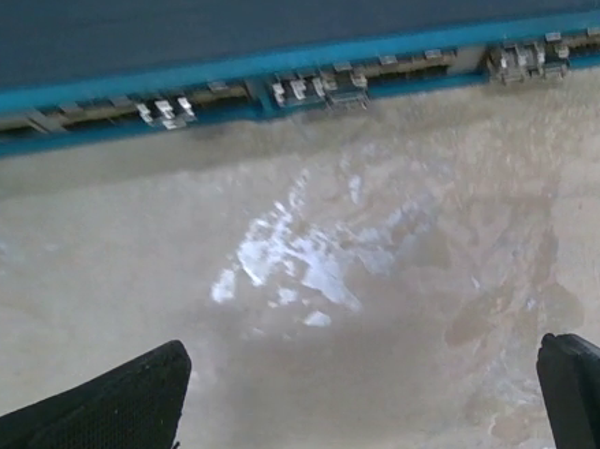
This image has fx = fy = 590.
Looking through the camera, point x=585, y=242 is about 193 mm away.
The camera is separated from point x=328, y=259 by 199 mm.
Measured from the camera, point x=118, y=103 is 183 mm away.
From where the picture was taken, point x=364, y=321 is about 195 mm away.
In the real scene, point x=328, y=259 and point x=116, y=29 are separated by 92 mm, point to point.
Relative to the camera, point x=38, y=345 sits at a depth of 202 mm.
Along the camera's viewing axis, point x=116, y=29 is 172 mm out.
